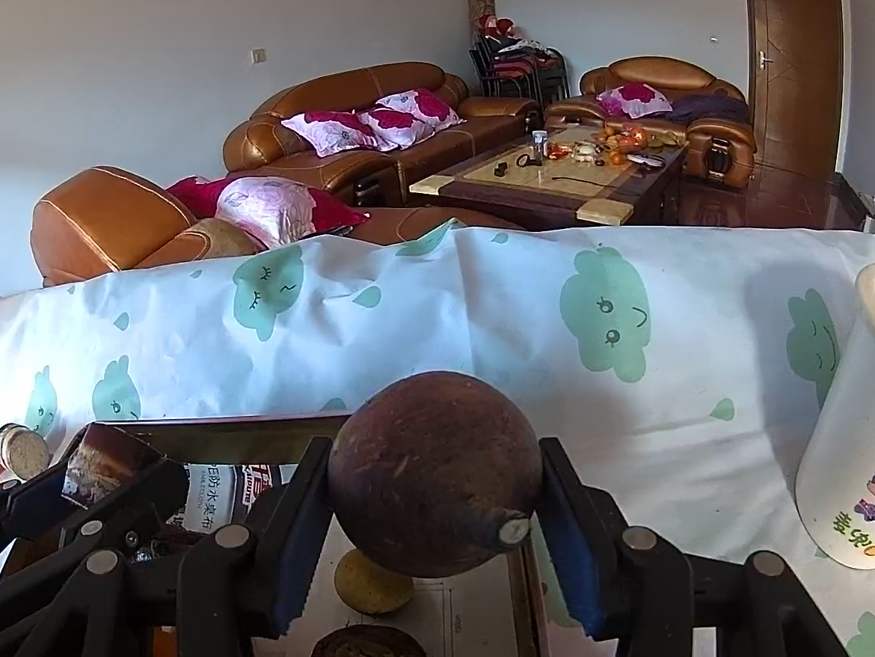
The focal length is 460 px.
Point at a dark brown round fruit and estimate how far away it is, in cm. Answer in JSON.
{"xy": [436, 467], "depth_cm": 8.9}
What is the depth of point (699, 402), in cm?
18.9
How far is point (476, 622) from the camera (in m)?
0.134
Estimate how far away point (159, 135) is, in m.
1.982
